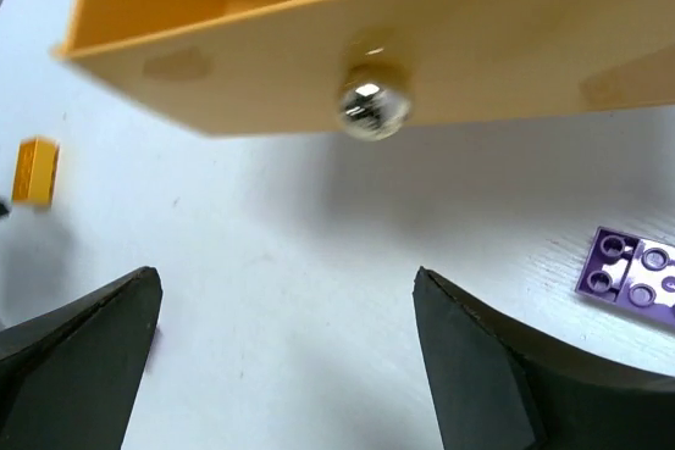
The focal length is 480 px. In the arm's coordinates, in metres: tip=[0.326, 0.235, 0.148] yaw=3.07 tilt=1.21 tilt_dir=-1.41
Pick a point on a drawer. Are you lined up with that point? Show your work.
Drawer: at (370, 31)
Where the gripper would land, going straight down: (423, 313)
Gap right in the image ~ 0.041 m (measured parallel to the ground, though from here the point appears left of the landing spot)
Gap up in the image ~ 0.059 m
Image right, in the arm's axes = (cos(yaw), sin(yaw)) = (cos(3.07), sin(3.07)) = (-0.997, 0.072)
Image up, in the arm's axes = (-sin(yaw), cos(yaw)) = (-0.072, -0.997)
Move = gap right * image right + gap up * image up = 0.041 * (-0.997, 0.072) + 0.059 * (-0.072, -0.997) = (-0.045, -0.056) m
Target = tip + move = (0.326, 0.235) + (-0.045, -0.056) = (0.281, 0.179) m
Length of the move = sqrt((-0.045)**2 + (-0.056)**2) = 0.072 m
Lined up (within 0.02 m)? 0.072 >= 0.02, so no
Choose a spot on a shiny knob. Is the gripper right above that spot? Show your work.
Shiny knob: at (375, 104)
Where the gripper would land, going straight down: (423, 313)
Gap right in the image ~ 0.035 m (measured parallel to the ground, though from here the point appears left of the landing spot)
Gap up in the image ~ 0.048 m
Image right, in the arm's axes = (cos(yaw), sin(yaw)) = (cos(3.07), sin(3.07)) = (-0.997, 0.072)
Image up, in the arm's axes = (-sin(yaw), cos(yaw)) = (-0.072, -0.997)
Move = gap right * image right + gap up * image up = 0.035 * (-0.997, 0.072) + 0.048 * (-0.072, -0.997) = (-0.038, -0.045) m
Target = tip + move = (0.326, 0.235) + (-0.038, -0.045) = (0.288, 0.190) m
Length of the move = sqrt((-0.038)**2 + (-0.045)**2) = 0.059 m
Lined up (within 0.02 m)? 0.059 >= 0.02, so no
